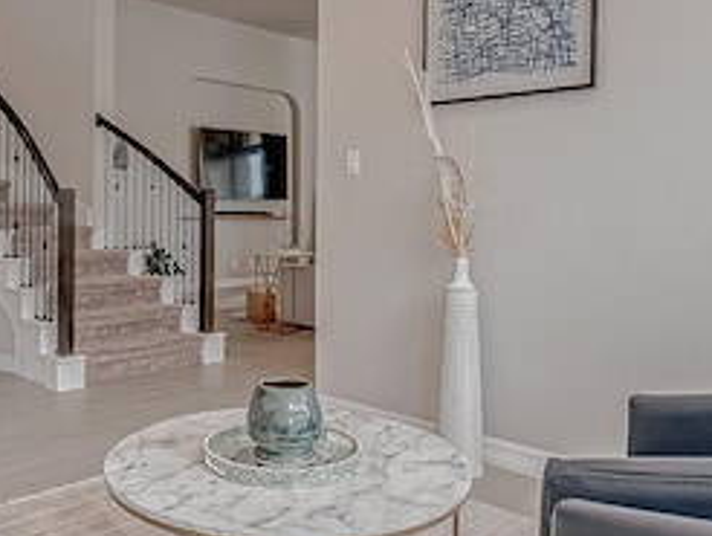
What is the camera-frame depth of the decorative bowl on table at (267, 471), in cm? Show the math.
Edge pixels: (202, 451), (356, 456)
Real span parallel to the image plane ≈ 35.4 cm
Apparent span = √((356 − 202)² + (456 − 451)²) = 154 px
Focal length ≈ 760 px
Depth = focal length × real span ÷ apparent span = 760 × 35.4 ÷ 154 = 174.7 cm
